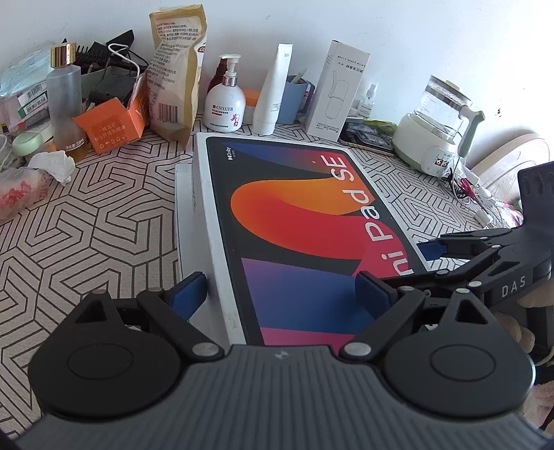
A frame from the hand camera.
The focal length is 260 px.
Query: Which lies at the greater depth: the pump bottle at pixel (225, 104) or the orange box at pixel (110, 125)?
Result: That's the pump bottle.
Query: Which one is closer to the lens, the white tablet box lid at pixel (294, 225) or the paper bag at pixel (176, 69), in this image?
Result: The white tablet box lid is closer.
Query: the depth at the white carton at pixel (339, 90)? No need to be exact.
Result: The depth is 473 mm.
Query: Depth reading at the point at (400, 280)? No need to be exact.
Result: It's 139 mm away.
